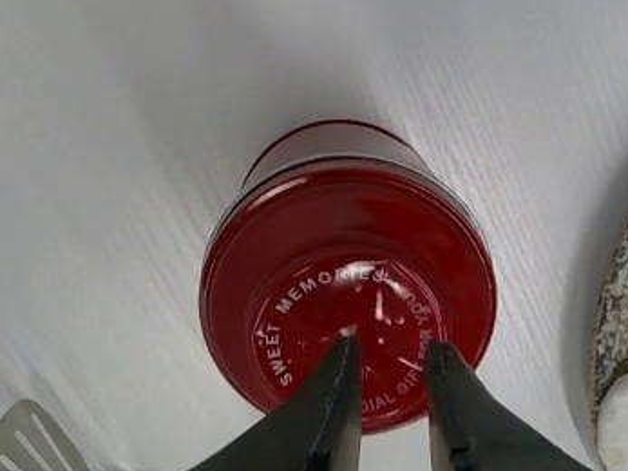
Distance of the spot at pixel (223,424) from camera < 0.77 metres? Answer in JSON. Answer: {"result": true}
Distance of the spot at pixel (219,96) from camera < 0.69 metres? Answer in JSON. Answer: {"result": true}
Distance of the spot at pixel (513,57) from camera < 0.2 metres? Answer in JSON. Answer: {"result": false}
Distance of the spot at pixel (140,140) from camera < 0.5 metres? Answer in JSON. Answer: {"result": true}
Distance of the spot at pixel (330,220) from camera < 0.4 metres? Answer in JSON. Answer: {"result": true}
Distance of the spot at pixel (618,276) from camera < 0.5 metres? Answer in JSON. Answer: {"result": true}
